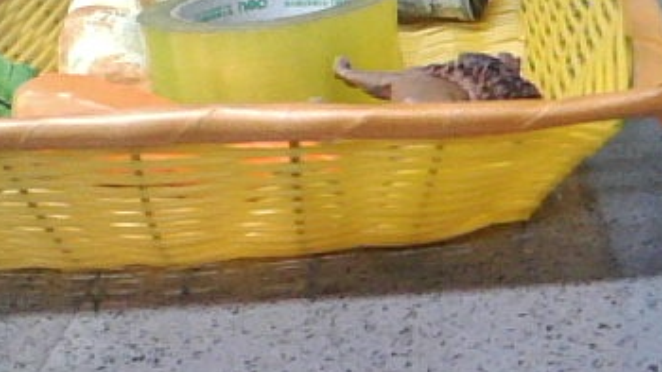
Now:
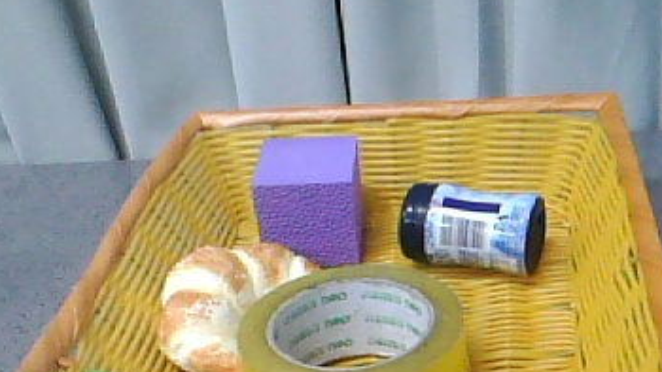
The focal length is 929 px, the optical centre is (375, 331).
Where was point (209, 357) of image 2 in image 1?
[111, 67]
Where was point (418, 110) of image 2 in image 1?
out of view
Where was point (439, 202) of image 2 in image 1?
out of view
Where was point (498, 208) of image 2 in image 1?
out of view
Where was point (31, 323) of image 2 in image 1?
out of view
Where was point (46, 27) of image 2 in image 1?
out of view
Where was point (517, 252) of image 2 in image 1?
out of view
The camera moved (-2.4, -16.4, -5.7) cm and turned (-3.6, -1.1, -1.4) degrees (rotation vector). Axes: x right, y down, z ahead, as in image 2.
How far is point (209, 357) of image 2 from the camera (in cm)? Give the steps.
Match in image 1: (111, 67)
Lens distortion: small
Without the rotation = (111, 67) rotated by (3.6, 1.1, 1.4) degrees = (132, -2)
Parallax in y = -2 − 357 = -359 px
Pixels from centre = -2 − 331 = -333 px
Depth = (focal length × move down − pixels from centre × move ahead) / parallax = (929 × (-16.4) − (-333) × (-5.7)) / (-359) = (-15235.6 − 1898.1) / (-359) = -17133.7 / (-359) = 47.7 cm
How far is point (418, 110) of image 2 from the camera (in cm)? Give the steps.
Match in image 1: out of view, so can't triangulate
Depth ≈ 60.6 cm
